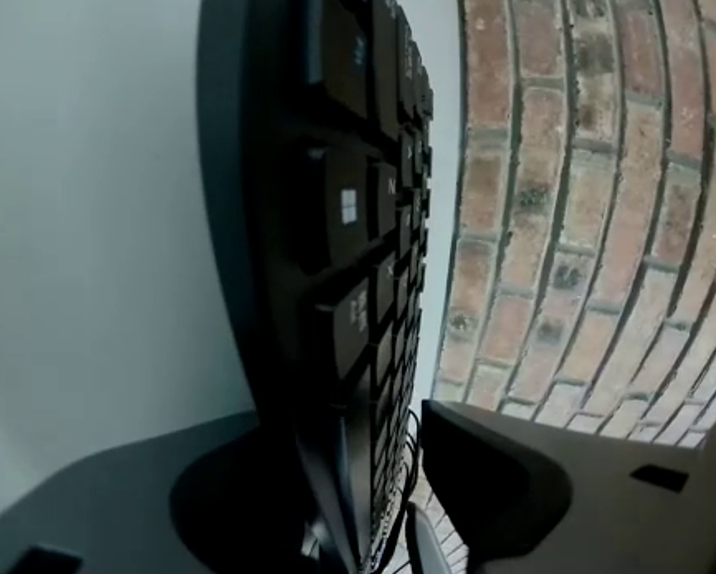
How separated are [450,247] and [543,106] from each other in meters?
0.222

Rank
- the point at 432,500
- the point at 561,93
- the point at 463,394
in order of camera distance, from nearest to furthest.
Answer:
the point at 561,93 → the point at 463,394 → the point at 432,500

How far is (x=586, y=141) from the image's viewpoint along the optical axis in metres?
0.200

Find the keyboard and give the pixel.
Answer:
(351,194)

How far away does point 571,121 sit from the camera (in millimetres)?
201

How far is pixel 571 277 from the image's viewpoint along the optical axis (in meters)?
0.264

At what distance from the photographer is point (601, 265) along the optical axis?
0.780 feet

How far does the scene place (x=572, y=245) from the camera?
0.251m

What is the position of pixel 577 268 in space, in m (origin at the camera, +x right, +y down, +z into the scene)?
(0.285, -0.023, 0.256)

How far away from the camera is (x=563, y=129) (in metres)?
0.210

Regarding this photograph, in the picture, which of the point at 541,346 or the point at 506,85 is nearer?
the point at 506,85

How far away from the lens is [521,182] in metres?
0.261

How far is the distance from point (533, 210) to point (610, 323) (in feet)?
0.653

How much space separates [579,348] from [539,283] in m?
0.124

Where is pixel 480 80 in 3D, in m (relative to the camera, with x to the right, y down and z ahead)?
(0.148, -0.261, 0.237)

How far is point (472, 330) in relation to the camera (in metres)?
0.370

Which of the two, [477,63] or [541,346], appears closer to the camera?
[477,63]

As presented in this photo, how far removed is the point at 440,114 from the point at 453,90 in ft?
0.123

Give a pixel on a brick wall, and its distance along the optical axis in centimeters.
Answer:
(589, 159), 20.5 centimeters
